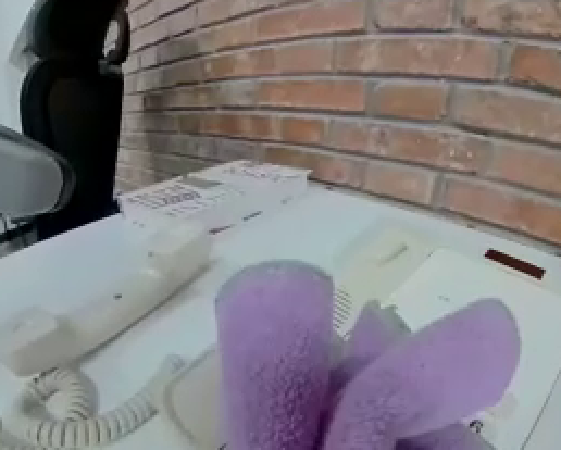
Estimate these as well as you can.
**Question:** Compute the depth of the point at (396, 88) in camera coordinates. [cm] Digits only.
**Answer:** 43.3

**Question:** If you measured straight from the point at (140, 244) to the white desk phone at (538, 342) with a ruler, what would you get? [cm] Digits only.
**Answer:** 40.5

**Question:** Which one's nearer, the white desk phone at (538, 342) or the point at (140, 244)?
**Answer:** white desk phone at (538, 342)

